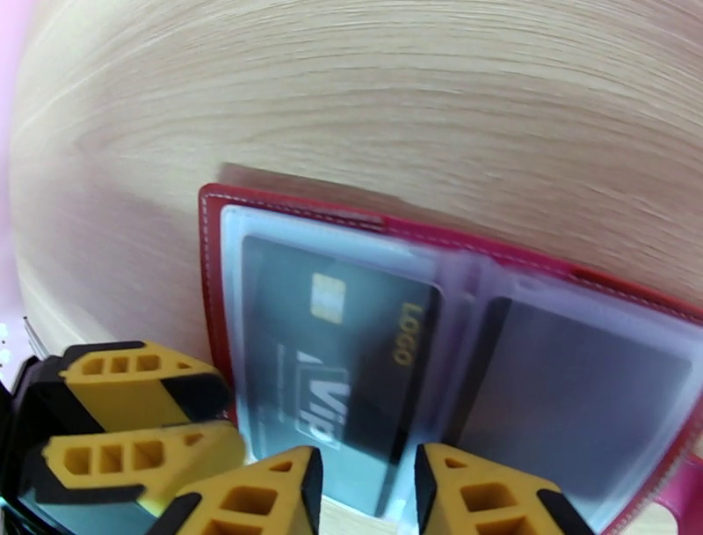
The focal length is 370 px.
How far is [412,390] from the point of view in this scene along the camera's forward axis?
0.088m

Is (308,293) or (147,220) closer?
(308,293)

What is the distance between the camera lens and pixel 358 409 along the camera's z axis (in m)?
0.096

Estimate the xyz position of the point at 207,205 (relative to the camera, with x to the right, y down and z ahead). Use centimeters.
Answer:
(-4.7, -2.1, 10.1)

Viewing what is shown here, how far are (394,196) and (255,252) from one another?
3.9 cm

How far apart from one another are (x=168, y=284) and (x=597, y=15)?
0.165 m

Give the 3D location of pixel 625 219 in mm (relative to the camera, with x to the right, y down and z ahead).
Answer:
(55, -12, 63)

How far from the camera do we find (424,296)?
3.13 inches

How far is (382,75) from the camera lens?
76 mm

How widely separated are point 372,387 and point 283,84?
83 millimetres

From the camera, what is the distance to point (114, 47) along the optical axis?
11.7 cm

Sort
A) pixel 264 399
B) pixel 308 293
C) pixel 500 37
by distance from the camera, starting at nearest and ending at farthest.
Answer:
pixel 500 37 < pixel 308 293 < pixel 264 399

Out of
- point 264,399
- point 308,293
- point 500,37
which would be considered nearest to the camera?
point 500,37

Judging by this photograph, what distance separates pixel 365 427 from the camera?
3.84 inches

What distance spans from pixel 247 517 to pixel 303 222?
67mm

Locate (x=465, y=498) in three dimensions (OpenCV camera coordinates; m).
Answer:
(0.022, 0.049, 0.069)

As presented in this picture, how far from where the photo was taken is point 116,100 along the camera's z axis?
12.3cm

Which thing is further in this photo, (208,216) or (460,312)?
(208,216)

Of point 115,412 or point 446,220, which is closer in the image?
point 446,220

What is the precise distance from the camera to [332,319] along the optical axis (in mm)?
91

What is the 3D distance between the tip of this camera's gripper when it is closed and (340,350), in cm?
3.2

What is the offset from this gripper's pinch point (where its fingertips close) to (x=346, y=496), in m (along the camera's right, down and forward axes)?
(-0.009, 0.028, 0.023)

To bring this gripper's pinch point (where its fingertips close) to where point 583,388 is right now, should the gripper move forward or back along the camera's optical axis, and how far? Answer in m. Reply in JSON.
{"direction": "back", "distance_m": 0.019}

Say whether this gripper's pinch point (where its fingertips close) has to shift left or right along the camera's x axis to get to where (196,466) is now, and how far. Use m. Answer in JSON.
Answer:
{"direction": "left", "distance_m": 0.047}

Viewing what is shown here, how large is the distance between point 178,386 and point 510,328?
0.106 metres

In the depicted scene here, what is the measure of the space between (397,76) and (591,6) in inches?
2.01

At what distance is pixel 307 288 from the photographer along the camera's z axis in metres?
0.091
